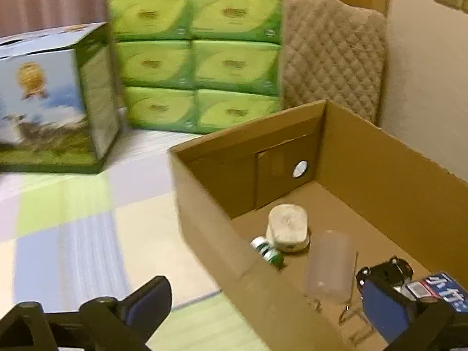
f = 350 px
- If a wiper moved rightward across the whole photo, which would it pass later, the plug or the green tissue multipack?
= the plug
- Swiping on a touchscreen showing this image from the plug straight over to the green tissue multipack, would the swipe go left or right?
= left
